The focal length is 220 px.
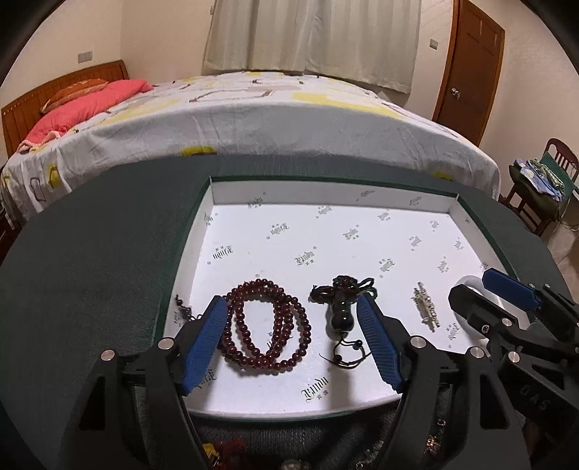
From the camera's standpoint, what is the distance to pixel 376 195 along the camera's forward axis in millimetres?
243

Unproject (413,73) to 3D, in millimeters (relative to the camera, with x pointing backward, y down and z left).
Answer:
(-1260, -1433, -1033)

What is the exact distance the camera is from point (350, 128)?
0.388 metres

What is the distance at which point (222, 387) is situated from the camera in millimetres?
111

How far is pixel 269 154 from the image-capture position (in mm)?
387

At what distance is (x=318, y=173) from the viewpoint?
1.127ft

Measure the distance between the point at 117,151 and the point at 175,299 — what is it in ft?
1.578

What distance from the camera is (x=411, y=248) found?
0.210m

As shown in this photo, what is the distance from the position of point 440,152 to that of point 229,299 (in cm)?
53.3

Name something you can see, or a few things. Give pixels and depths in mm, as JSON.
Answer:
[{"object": "tray", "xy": [362, 231], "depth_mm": 221}]

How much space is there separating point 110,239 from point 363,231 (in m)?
0.287

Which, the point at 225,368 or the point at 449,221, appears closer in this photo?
the point at 225,368

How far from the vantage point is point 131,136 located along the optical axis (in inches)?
14.28

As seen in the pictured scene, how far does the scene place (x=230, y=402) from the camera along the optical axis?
10.5cm

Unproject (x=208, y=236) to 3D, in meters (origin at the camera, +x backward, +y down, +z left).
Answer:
(-0.200, -0.005, 0.079)

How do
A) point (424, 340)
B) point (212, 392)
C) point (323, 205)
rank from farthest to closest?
point (323, 205) > point (212, 392) > point (424, 340)

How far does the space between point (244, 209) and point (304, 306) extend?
0.125 meters

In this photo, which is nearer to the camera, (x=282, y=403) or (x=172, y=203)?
(x=282, y=403)
